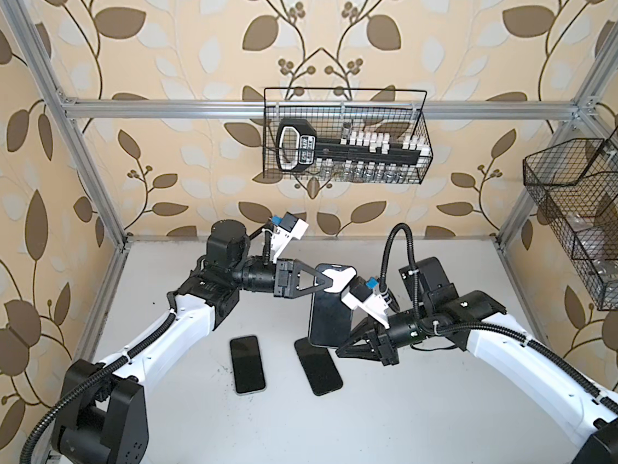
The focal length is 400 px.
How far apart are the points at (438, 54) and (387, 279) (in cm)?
54.0
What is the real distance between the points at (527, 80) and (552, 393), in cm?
75.1
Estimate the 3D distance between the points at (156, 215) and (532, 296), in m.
1.114
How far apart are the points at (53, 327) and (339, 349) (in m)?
0.677
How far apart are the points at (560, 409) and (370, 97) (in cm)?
74.2
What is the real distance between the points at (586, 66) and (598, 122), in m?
0.122
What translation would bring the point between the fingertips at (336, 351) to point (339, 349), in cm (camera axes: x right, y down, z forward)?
0.3, -0.7, -1.4
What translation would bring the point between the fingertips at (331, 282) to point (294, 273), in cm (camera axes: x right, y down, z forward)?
-6.5, -1.5, -2.1
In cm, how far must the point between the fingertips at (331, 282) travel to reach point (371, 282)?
7.4
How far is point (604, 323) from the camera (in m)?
0.883
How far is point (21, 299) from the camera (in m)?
0.828
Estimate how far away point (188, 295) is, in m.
0.614
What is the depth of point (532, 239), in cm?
114.3
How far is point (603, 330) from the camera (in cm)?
89.0
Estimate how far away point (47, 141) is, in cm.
93.0
